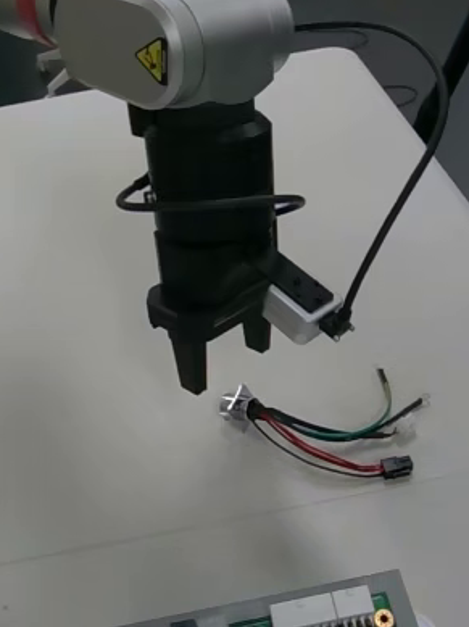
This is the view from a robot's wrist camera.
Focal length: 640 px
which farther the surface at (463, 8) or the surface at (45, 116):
The surface at (463, 8)
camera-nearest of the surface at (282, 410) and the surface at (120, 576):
The surface at (120, 576)
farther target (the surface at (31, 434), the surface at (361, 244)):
The surface at (361, 244)
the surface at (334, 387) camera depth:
597 mm
